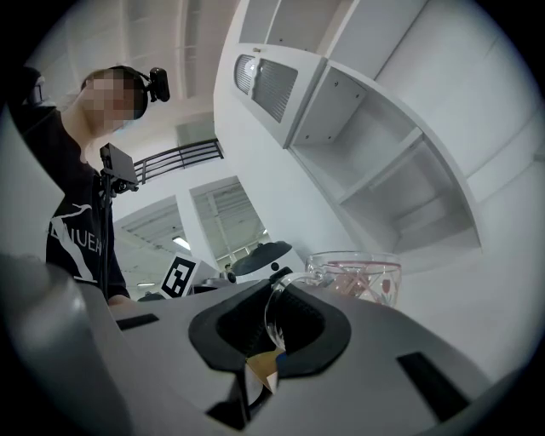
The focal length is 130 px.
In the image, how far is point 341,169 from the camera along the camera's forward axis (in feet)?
1.39

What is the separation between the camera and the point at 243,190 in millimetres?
2792

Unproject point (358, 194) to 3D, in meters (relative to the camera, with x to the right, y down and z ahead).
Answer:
(0.287, -0.081, 0.384)

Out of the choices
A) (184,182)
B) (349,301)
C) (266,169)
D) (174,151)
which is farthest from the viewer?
(174,151)

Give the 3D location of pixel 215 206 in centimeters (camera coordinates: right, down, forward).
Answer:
(-122.5, -25.6, 261.0)

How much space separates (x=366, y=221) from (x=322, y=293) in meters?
0.37

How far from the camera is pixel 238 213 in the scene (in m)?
3.57

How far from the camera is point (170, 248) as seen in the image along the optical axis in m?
3.20

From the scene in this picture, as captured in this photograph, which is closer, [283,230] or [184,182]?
[283,230]

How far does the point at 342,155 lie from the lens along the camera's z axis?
470 millimetres

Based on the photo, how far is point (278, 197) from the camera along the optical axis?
1.14 meters

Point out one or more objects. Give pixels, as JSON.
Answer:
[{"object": "cup", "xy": [353, 273]}]

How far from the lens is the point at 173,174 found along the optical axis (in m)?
1.72

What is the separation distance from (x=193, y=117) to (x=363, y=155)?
4205mm

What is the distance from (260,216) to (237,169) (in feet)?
2.74

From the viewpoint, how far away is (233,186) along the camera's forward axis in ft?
7.58

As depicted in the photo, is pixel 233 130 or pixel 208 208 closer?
pixel 233 130

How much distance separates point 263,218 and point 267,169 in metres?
0.71
